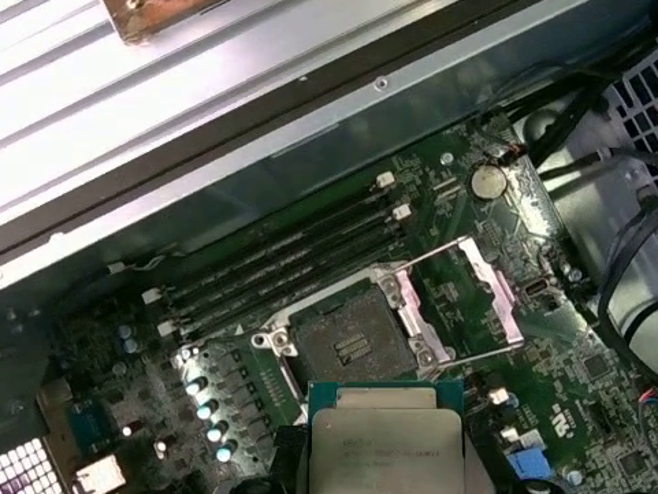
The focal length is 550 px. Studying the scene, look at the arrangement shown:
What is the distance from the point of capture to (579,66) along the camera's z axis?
30.1 cm

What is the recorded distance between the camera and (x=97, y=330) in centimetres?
32.6

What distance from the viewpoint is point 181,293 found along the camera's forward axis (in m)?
0.321

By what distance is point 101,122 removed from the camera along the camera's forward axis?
0.354 meters

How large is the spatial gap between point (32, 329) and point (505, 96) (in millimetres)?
290

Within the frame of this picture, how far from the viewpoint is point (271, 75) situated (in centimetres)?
34.8

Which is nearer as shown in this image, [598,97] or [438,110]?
[438,110]

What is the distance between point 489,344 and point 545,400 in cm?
4.5

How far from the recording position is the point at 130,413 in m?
0.322

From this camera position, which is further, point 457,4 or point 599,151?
point 599,151

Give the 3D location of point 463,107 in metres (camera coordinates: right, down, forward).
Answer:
(0.074, -0.077, 0.295)

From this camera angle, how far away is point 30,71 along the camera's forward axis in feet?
1.178

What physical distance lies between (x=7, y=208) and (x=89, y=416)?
143mm

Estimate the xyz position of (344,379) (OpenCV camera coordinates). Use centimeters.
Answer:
(0.9, 7.5, 31.1)

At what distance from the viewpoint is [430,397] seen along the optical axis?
0.160m

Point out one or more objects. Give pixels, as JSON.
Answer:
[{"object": "cpu cover", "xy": [494, 294]}]

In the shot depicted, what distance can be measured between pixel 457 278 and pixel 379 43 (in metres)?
0.176

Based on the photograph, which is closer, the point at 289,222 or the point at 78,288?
the point at 78,288
